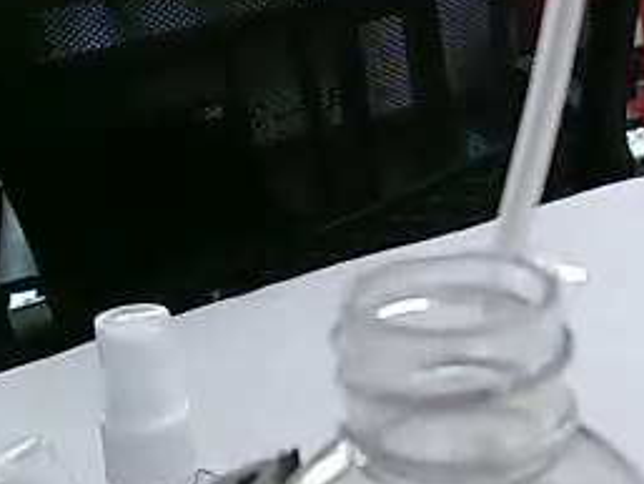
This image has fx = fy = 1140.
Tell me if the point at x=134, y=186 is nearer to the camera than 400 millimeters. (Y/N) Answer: N
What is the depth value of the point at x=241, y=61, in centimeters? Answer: around 65.7 centimeters
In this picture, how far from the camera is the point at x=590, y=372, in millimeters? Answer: around 404 millimeters
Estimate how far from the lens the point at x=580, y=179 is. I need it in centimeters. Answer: around 77.2 centimeters
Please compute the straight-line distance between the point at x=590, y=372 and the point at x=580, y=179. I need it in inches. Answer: around 15.3 inches
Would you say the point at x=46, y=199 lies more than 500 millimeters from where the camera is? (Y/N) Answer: Y
